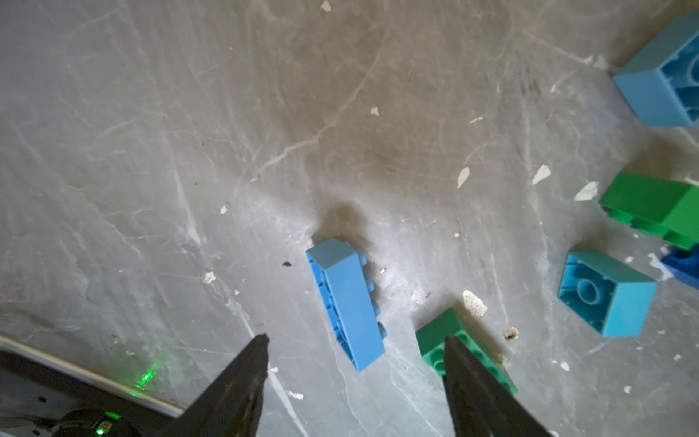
In a straight line, how far is the long blue brick at (347, 302) from the fingertips?
Options: 3.2 cm | 1.5 cm
Answer: 3.2 cm
